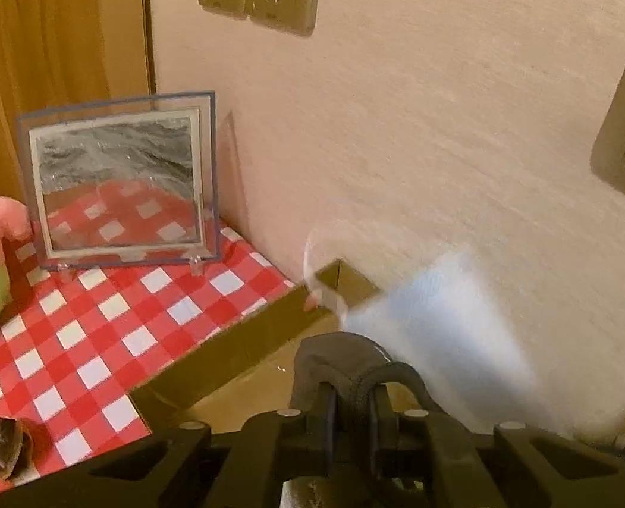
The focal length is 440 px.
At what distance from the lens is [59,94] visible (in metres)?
0.455

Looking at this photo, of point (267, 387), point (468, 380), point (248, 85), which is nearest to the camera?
point (468, 380)

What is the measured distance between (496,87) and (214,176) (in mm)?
289

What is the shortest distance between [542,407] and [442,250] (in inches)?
5.51

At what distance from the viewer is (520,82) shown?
20.1 cm

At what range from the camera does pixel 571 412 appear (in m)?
0.258

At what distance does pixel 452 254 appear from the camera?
0.293 metres

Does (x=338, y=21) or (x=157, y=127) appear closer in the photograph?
(x=338, y=21)

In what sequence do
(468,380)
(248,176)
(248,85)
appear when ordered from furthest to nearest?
(248,176) → (248,85) → (468,380)

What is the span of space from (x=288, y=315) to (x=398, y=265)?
0.342ft

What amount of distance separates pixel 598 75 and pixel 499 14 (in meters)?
0.060

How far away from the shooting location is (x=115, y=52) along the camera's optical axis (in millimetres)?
479

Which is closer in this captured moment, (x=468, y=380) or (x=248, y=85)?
(x=468, y=380)

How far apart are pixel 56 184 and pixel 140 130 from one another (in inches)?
4.35

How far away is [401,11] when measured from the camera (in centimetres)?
23.6

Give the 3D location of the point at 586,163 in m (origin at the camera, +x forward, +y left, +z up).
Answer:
(0.191, -0.137, 0.048)

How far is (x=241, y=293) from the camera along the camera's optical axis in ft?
1.452

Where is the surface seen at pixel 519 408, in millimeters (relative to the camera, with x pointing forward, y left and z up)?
(297, -157, -118)

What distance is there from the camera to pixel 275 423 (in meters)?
0.095

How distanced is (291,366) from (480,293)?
17.6 centimetres

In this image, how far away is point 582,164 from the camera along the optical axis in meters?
0.193

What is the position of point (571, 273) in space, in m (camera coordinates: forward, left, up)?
(0.224, -0.148, -0.010)

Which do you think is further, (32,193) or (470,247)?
(32,193)
